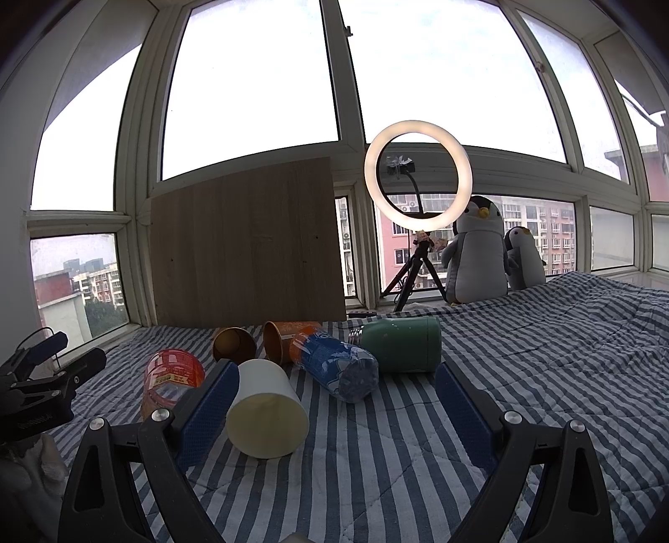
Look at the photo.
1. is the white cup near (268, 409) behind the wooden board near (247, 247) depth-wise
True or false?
False
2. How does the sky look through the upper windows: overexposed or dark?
It looks overexposed, appearing almost pure white.
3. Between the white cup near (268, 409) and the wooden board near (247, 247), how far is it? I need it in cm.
49.4 centimeters
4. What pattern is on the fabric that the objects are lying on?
The fabric has dark and light stripes.
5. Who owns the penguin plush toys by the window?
The photo can't tell us who owns them.
